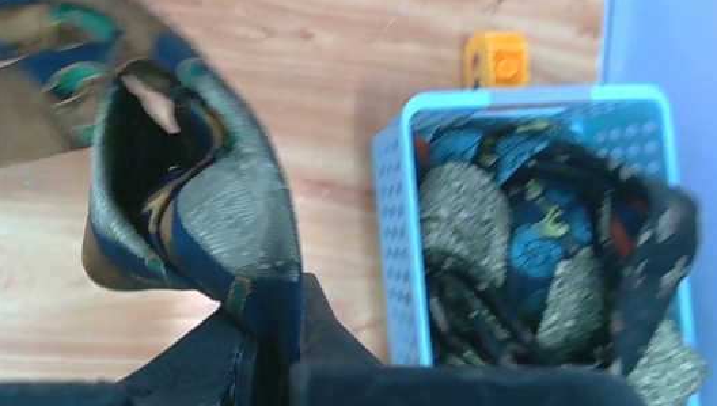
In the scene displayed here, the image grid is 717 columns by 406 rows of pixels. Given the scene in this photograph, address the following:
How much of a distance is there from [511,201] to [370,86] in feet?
0.448

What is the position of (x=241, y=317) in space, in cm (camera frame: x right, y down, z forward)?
(-2.2, 2.1, 10.4)

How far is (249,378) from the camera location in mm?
81

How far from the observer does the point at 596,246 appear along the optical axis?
414mm

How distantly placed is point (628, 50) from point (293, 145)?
324 mm

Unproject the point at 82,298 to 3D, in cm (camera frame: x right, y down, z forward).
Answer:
(-18.8, 6.5, 37.8)

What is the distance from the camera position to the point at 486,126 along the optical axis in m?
0.426

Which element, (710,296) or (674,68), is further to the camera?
(674,68)

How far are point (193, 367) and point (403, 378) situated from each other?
0.181 feet

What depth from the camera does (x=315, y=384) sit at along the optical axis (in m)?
0.033

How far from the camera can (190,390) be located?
7.0 cm

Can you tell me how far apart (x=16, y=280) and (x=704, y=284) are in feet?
1.620

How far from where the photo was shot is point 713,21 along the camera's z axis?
484 millimetres

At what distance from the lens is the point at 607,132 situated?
47.0cm

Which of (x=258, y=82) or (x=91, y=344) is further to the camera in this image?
(x=258, y=82)

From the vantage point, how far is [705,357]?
450 millimetres

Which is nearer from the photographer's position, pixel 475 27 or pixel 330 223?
pixel 330 223

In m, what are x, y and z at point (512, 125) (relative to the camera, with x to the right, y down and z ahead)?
(0.114, -0.058, 0.448)

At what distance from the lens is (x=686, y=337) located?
1.427 ft

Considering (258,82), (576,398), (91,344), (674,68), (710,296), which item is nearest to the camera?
(576,398)

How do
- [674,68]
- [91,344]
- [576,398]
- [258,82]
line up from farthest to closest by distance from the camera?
[674,68] > [258,82] > [91,344] > [576,398]

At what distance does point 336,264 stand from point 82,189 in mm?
189

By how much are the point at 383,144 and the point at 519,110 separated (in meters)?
0.102
